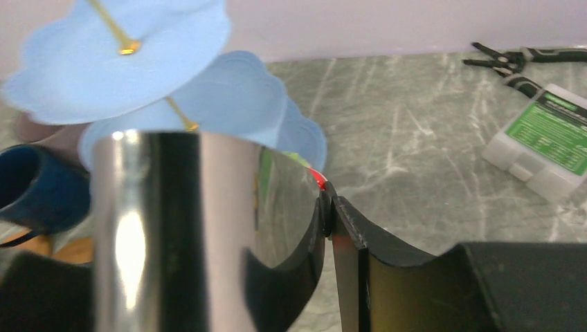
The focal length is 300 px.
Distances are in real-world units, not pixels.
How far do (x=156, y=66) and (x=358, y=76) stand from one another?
1.016 feet

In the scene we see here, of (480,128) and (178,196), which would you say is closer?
(178,196)

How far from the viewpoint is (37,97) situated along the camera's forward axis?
19.3 cm

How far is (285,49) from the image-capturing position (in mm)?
470

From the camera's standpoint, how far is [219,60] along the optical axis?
1.088ft

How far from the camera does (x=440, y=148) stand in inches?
14.32

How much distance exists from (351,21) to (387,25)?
0.051 meters

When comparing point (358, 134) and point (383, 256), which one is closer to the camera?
point (383, 256)

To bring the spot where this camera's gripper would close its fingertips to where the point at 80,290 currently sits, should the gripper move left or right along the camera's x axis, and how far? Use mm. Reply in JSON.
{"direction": "left", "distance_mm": 25}

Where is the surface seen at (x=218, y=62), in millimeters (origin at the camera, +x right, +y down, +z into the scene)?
(-89, -113, 331)

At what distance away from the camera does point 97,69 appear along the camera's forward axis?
0.206 m

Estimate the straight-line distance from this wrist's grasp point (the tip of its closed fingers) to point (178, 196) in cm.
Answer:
10.3

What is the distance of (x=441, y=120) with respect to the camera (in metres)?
0.383

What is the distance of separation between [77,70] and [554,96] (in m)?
0.453

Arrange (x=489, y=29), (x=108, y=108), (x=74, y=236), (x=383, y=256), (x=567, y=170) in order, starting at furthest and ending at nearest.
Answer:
1. (x=489, y=29)
2. (x=74, y=236)
3. (x=567, y=170)
4. (x=108, y=108)
5. (x=383, y=256)

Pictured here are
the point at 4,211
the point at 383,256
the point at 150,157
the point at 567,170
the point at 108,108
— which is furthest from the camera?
the point at 4,211

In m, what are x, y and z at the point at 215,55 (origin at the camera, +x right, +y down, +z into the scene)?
(-0.053, -0.069, 0.191)

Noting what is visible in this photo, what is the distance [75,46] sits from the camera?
0.728 feet

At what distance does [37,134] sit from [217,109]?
0.274m

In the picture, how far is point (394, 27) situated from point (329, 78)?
11.3 centimetres

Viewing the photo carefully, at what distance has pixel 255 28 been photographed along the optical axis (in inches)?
17.52

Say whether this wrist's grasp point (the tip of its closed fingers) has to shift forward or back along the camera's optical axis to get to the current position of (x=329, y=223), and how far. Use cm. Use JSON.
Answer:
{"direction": "back", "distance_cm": 2.0}

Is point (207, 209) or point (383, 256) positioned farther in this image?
point (383, 256)

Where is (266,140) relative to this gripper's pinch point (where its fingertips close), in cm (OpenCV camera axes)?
(-2.4, -4.1, 12.3)

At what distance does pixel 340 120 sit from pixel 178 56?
24.9cm

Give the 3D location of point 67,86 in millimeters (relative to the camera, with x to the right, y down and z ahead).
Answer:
(-156, -53, 201)

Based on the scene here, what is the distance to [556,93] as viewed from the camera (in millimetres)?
328
